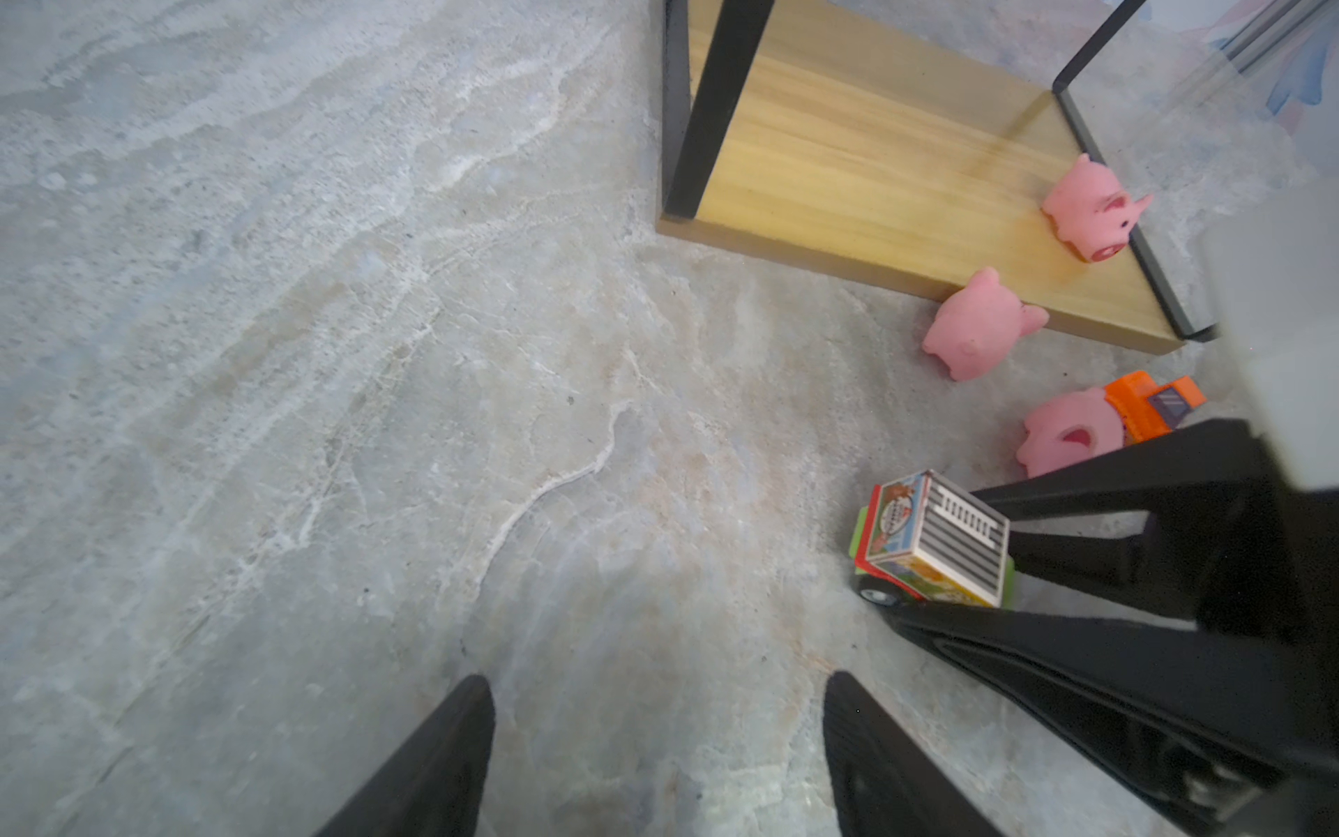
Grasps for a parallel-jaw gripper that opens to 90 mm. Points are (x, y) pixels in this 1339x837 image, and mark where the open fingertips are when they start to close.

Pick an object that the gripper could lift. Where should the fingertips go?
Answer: [[914, 287], [1001, 393]]

